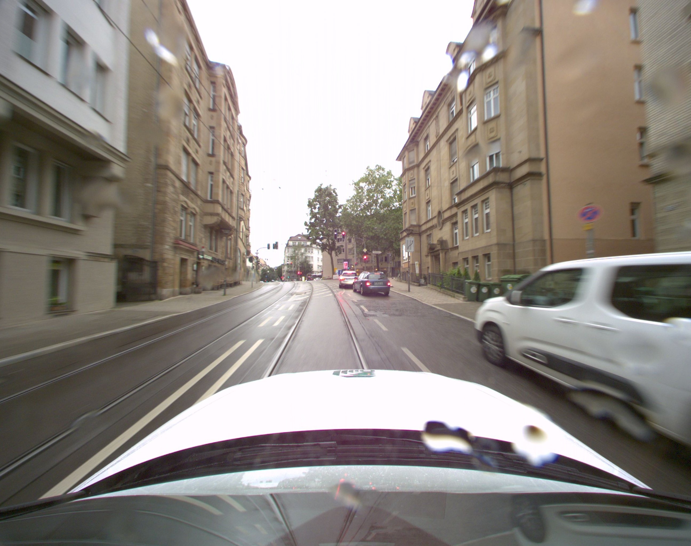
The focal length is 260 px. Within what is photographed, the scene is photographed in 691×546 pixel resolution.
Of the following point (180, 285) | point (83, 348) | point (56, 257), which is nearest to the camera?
point (83, 348)

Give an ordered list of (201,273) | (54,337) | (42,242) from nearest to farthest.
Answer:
(54,337) → (42,242) → (201,273)

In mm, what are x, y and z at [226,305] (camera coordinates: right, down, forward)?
(-5686, 1568, 11901)

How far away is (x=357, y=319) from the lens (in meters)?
7.95

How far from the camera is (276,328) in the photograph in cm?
685

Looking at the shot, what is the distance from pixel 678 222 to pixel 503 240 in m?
6.57

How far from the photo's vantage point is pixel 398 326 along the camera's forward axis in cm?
701

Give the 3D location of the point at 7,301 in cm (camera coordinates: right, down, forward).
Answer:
(-903, 79, 681)

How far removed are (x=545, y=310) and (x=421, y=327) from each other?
3.82 metres

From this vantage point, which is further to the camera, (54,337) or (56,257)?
(56,257)

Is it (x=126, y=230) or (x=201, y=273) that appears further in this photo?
(x=201, y=273)

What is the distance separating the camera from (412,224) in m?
28.5

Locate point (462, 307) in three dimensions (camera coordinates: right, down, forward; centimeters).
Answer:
(457, 145, 1057)

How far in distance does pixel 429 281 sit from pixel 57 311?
2028cm

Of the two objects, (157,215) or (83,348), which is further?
(157,215)

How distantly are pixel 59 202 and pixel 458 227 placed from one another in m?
19.6

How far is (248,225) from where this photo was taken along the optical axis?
4489 centimetres

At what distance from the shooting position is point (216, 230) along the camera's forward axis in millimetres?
22958

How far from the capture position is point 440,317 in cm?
871

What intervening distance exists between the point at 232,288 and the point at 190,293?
17.7ft

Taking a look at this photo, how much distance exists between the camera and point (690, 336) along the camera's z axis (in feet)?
6.54

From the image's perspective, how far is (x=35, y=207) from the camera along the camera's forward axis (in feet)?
25.5

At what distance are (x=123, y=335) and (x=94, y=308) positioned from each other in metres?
4.61
